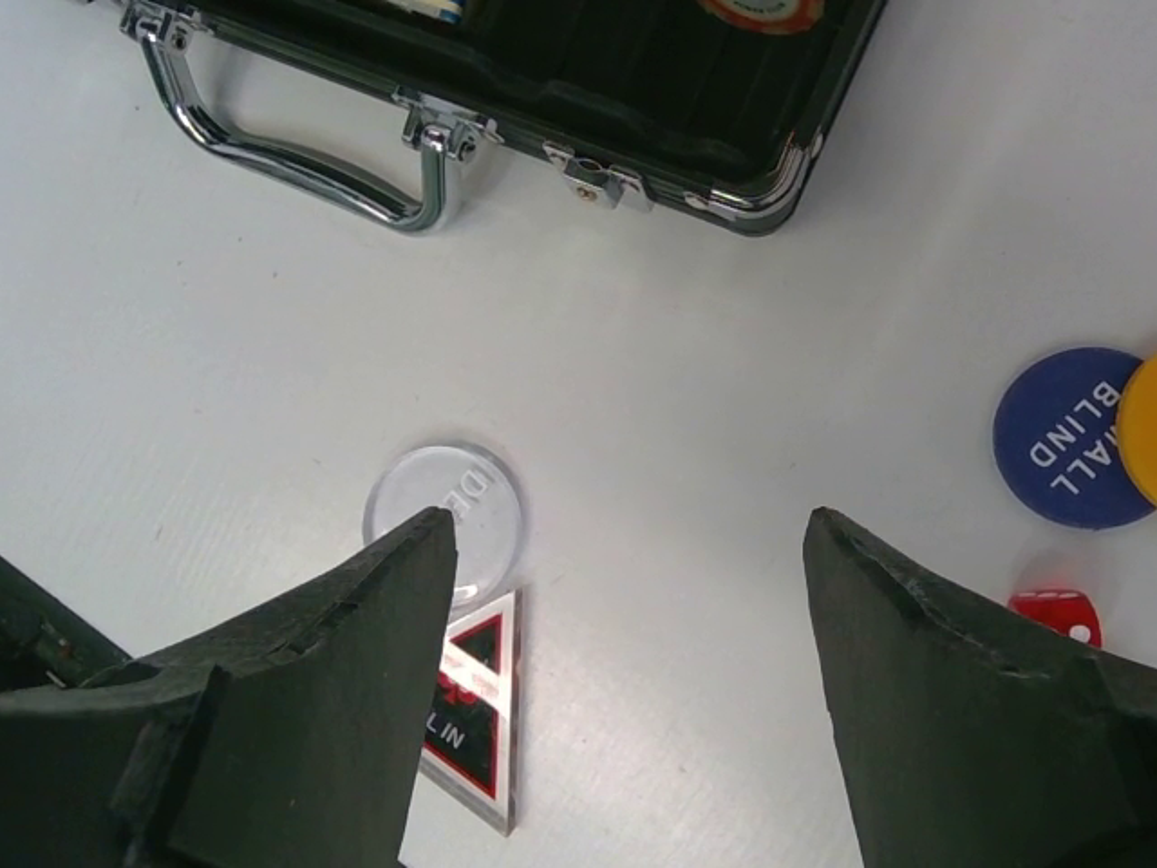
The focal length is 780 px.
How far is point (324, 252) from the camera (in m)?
0.253
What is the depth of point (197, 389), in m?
0.259
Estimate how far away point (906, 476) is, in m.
0.214
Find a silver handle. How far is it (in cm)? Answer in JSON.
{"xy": [438, 136], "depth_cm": 21.3}
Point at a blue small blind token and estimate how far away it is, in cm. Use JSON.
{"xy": [1056, 416], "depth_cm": 20.4}
